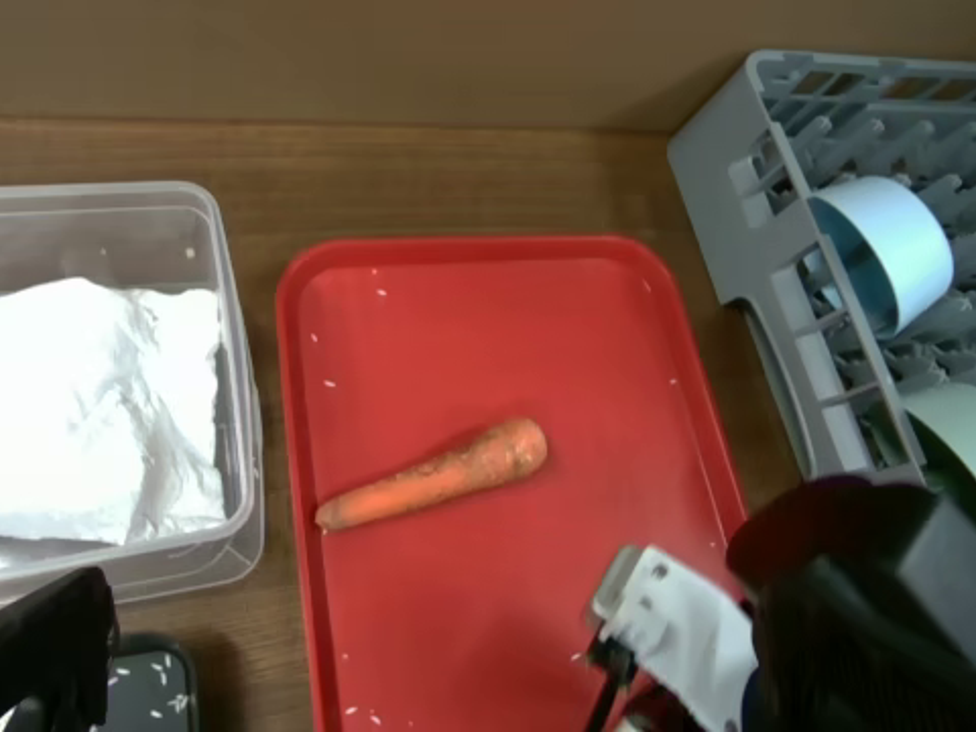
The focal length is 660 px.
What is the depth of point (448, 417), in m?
0.438
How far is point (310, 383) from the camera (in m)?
0.424
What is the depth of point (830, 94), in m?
0.554
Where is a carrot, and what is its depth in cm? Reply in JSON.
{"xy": [505, 456], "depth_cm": 39.7}
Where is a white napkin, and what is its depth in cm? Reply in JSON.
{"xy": [47, 430], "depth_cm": 32.6}
